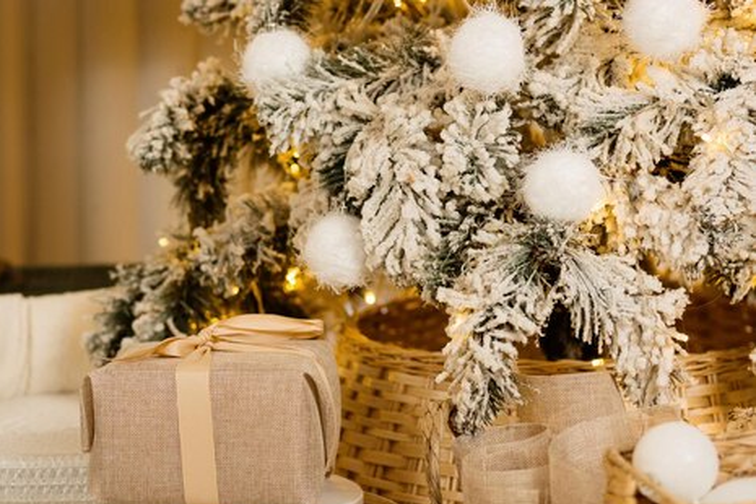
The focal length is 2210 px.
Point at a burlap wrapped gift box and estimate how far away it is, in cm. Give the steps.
Position in the image: (243, 418)
Edges: (86, 441), (337, 418)
Span in pixels = sqrt((337 - 86)^2 + (441 - 418)^2) = 252 px
Physical span ≈ 23.5 cm
Distance = focal length * physical span / span in pixels = 2210 * 23.5 / 252 = 206.1 cm
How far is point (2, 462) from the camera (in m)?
2.379
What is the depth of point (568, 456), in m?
1.961
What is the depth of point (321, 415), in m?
2.076
